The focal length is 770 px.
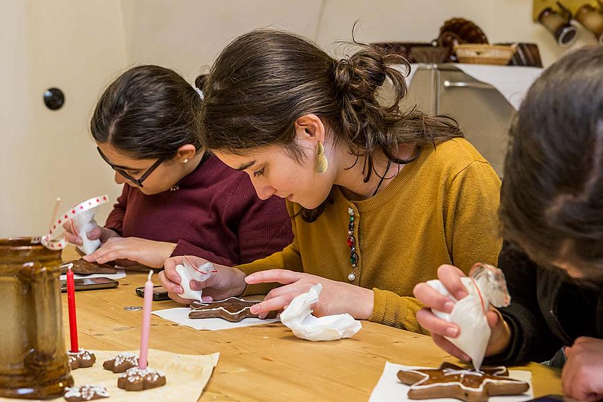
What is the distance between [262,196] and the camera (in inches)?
61.8

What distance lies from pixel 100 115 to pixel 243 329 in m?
0.95

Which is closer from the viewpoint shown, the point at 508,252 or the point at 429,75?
the point at 508,252

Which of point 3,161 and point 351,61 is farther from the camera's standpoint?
point 3,161

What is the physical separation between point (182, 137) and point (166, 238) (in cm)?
32

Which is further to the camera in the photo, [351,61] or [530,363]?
[351,61]

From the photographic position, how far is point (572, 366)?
3.33 ft

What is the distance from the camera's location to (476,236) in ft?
4.98

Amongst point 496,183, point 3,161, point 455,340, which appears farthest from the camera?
point 3,161

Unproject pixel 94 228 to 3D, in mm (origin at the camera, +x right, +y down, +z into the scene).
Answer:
(-616, 81, 2293)

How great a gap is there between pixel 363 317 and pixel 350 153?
36cm

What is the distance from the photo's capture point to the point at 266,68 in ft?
4.90

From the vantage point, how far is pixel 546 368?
1.16 meters

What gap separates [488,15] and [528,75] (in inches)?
34.6

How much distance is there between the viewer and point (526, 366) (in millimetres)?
1170

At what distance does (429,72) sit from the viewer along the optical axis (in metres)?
3.42

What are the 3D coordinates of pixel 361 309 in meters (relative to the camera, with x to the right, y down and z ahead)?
(0.11, 0.21, 1.46)

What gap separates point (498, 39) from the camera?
4.28 meters

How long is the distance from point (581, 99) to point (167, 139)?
1.49m

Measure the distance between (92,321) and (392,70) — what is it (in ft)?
2.63

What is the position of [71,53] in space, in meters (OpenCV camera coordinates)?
(-1.04, -0.66, 3.46)

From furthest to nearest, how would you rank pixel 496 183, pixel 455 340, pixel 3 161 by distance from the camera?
pixel 3 161 → pixel 496 183 → pixel 455 340

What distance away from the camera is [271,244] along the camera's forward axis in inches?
83.2
